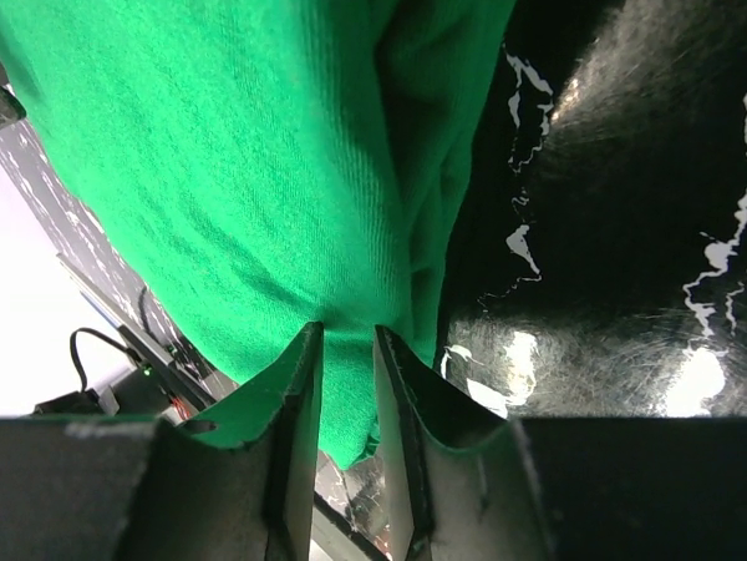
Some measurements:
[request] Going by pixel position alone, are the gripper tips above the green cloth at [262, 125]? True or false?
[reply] false
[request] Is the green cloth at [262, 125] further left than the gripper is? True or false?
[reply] true
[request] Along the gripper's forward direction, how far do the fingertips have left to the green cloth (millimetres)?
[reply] 8
